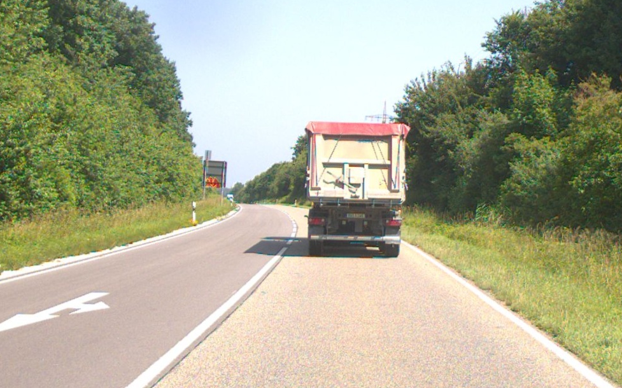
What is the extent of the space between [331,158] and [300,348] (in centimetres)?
1543

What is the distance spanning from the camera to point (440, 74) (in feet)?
223

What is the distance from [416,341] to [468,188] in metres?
40.6

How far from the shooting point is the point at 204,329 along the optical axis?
39.3 feet

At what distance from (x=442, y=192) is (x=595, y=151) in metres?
29.8

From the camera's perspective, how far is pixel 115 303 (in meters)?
14.6

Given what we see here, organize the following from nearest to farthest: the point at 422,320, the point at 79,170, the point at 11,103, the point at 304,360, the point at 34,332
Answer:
the point at 304,360 < the point at 34,332 < the point at 422,320 < the point at 11,103 < the point at 79,170

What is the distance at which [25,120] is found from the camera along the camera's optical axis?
34294 mm

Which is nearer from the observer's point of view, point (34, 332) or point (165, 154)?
point (34, 332)

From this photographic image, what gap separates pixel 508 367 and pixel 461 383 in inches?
41.1

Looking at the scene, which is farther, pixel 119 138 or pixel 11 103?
pixel 119 138

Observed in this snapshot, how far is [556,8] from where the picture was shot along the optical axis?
54295 millimetres

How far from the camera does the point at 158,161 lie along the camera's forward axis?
69.4m

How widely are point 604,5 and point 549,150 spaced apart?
36.1 ft

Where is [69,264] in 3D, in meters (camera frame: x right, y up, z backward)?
(-5.07, -1.41, -22.01)

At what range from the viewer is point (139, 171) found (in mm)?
58721

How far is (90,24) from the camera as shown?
76.8 meters

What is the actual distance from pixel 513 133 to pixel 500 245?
13.7 metres

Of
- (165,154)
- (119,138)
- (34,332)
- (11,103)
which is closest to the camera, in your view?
(34,332)

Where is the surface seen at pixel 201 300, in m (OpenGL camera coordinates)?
(-1.61, -1.49, -15.26)

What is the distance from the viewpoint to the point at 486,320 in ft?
43.4

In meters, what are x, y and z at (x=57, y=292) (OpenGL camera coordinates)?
(-3.86, -1.44, -15.95)

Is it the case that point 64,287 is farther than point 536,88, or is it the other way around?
point 536,88
